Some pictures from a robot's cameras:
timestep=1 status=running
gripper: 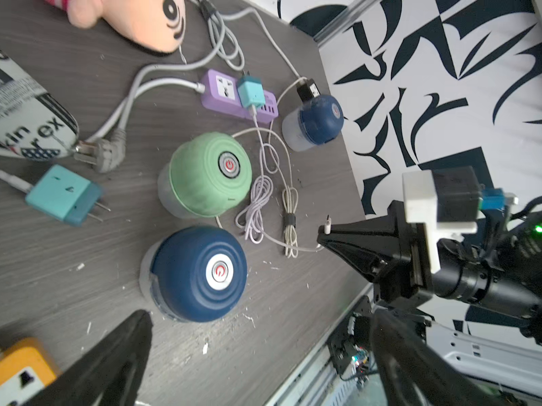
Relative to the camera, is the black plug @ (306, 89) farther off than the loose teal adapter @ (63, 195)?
Yes
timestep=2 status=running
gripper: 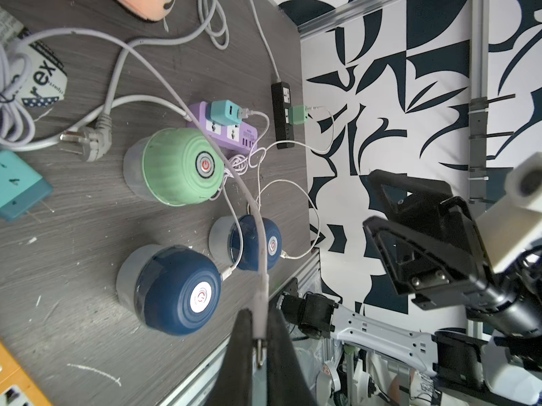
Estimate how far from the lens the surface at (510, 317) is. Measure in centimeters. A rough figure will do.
23 centimetres
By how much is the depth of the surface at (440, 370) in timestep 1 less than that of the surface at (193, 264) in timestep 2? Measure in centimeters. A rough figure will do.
18 centimetres
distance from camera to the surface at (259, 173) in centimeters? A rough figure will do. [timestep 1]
44 centimetres
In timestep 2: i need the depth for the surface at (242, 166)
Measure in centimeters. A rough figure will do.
46 centimetres
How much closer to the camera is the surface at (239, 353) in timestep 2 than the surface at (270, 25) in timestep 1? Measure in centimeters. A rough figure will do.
49 centimetres
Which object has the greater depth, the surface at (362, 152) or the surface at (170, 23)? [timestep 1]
The surface at (362, 152)
